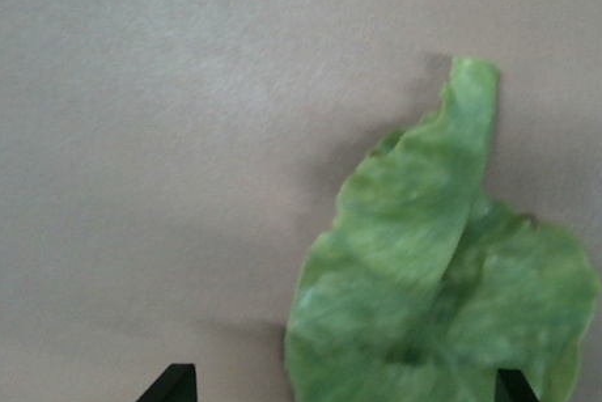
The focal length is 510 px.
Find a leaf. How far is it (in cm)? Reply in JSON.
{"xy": [440, 300], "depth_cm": 17.9}
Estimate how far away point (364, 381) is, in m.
0.184
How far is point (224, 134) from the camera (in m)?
0.174
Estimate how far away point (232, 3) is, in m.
0.166
